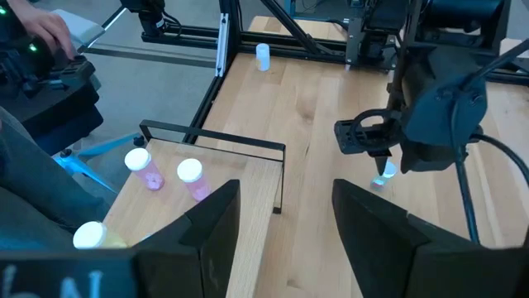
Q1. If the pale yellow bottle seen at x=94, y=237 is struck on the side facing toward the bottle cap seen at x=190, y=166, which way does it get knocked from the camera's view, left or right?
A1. Left.

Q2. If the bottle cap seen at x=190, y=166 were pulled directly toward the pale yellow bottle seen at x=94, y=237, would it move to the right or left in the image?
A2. Left.

